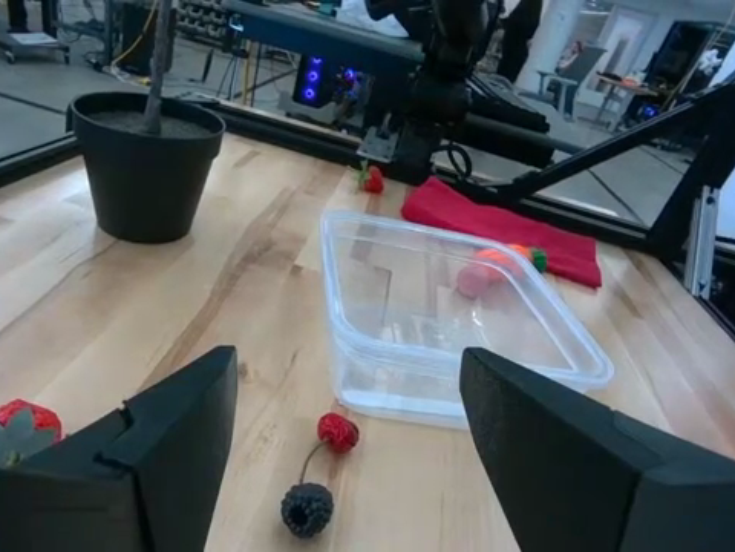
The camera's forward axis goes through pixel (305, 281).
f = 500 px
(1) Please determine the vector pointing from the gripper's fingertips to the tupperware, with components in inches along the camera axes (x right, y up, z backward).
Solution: 4.4, -0.8, -11.5
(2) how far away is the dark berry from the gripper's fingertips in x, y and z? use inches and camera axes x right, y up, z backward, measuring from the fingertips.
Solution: -0.4, -3.4, -4.7
